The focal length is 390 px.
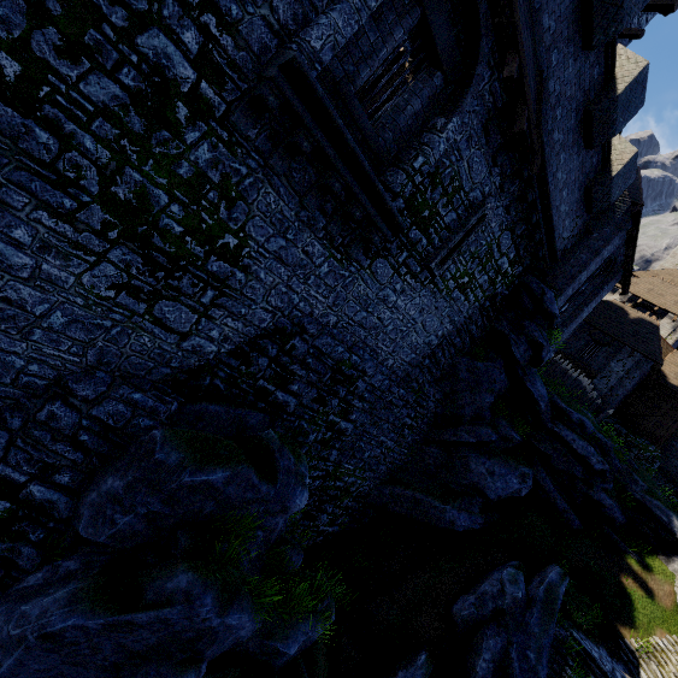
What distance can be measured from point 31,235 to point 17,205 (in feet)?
1.41

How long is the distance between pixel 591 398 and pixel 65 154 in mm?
24930

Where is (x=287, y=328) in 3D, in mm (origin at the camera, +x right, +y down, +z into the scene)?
(-1190, -257, 9067)

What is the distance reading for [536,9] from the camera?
728 centimetres

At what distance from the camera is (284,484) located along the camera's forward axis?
27.6ft

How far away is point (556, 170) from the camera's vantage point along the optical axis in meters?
10.8

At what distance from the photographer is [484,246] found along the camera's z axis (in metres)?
11.7

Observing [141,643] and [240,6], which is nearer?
[240,6]

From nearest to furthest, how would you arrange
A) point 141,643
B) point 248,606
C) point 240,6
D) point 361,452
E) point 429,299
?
point 240,6 < point 141,643 < point 248,606 < point 429,299 < point 361,452

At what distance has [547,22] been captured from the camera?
7.60 metres

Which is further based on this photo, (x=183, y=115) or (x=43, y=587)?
(x=43, y=587)

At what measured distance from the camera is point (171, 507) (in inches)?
271

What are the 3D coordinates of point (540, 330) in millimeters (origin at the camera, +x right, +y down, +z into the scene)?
(7753, -323, 14530)

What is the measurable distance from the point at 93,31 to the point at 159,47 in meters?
0.73

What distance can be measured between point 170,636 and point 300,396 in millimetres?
5208

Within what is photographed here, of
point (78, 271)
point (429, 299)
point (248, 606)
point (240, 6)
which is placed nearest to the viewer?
point (240, 6)

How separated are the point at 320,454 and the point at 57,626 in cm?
697

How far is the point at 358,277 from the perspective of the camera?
9.48 metres

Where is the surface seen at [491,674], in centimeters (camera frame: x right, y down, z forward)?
(468, 1020, 1190)

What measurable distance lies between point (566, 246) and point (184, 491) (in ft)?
47.7

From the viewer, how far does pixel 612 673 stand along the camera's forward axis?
13133 mm

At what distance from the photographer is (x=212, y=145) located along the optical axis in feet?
19.7

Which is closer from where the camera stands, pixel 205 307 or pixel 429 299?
pixel 205 307
